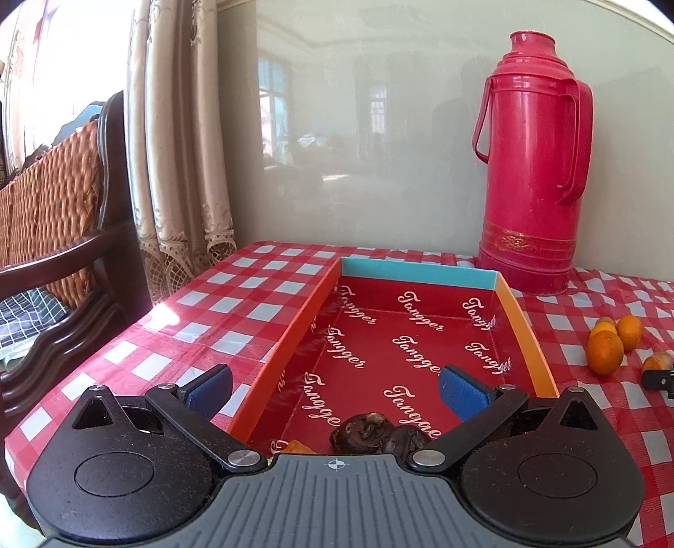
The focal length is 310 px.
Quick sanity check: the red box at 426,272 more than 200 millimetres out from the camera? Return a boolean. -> true
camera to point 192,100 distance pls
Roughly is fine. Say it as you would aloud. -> four hundred sixty-nine millimetres
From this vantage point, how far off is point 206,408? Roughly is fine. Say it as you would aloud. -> one hundred four millimetres
